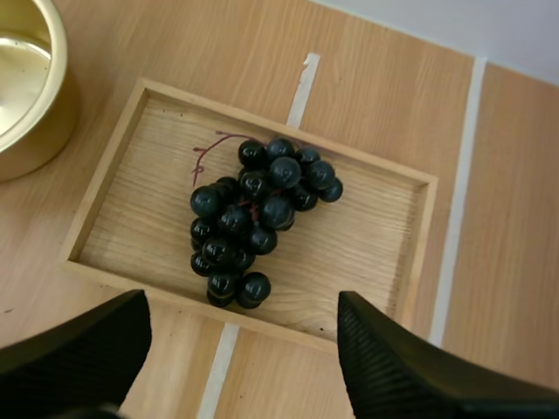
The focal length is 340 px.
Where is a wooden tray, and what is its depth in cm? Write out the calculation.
Pixel: (360, 243)
Edge pixels: (96, 171), (418, 278)
Size in the image = √((418 - 96)² + (278 - 171)²) = 339 px
True size ≈ 26.2 cm
Depth = focal length · true size / size in the image = 340 · 26.2 / 339 = 26.3 cm
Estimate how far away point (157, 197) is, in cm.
27.0
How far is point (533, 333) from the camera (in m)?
0.291
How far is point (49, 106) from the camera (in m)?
0.212
